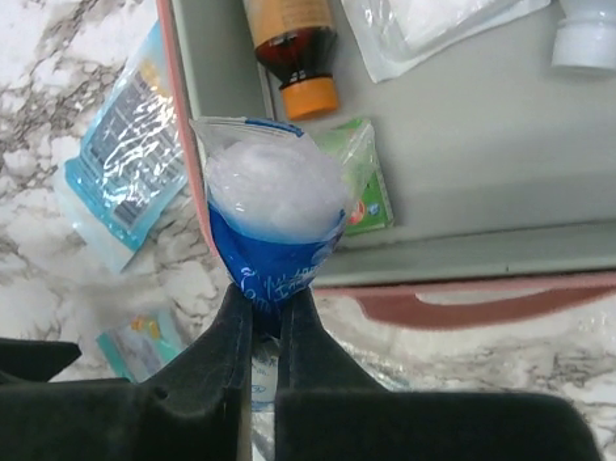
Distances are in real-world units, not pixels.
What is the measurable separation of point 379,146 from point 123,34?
20.4 cm

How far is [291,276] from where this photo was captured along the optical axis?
0.395 feet

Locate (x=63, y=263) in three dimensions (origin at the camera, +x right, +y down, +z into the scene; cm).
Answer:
(-20.1, 2.7, 41.6)

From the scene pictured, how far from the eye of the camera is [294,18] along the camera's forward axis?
25.3 centimetres

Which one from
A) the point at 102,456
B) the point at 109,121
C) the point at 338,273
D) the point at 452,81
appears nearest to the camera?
the point at 102,456

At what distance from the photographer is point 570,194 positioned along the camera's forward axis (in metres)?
0.25

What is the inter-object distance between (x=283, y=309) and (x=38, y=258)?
1.244ft

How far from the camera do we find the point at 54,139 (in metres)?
0.40

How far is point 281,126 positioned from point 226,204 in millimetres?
25

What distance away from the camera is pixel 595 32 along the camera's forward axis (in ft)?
0.68

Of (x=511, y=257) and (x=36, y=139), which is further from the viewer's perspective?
(x=36, y=139)

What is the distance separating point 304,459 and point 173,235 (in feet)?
1.14

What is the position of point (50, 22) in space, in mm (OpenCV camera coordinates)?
(-196, -158, 383)

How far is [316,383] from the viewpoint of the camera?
0.08m

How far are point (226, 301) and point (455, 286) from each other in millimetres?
113

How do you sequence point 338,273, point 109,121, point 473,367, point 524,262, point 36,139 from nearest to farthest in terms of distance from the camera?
point 524,262
point 338,273
point 473,367
point 109,121
point 36,139

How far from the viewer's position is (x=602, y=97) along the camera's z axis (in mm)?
245

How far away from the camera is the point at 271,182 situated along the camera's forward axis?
11.3 centimetres

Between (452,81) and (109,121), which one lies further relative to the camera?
(109,121)

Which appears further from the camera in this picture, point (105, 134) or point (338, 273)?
point (105, 134)

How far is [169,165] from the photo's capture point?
0.35 m

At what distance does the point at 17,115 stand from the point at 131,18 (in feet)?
0.46

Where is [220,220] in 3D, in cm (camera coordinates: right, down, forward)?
(-2.0, -0.2, 11.9)
